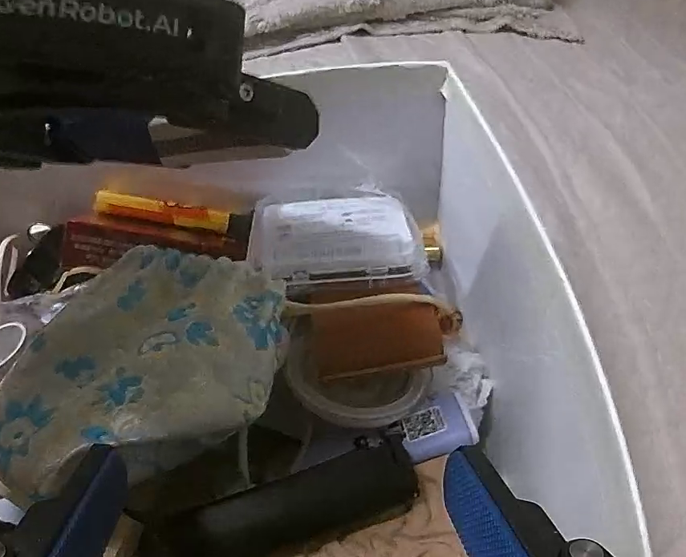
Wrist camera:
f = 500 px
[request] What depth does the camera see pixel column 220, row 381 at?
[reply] Maybe 0.133 metres.
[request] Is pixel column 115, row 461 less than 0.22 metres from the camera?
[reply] Yes
